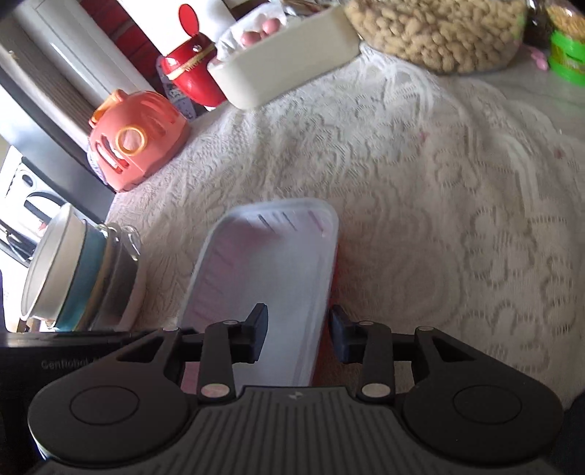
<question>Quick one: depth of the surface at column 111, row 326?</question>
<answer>0.223m</answer>
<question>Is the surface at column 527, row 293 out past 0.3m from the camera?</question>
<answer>No</answer>
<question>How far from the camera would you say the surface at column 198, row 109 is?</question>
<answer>1.700m</answer>
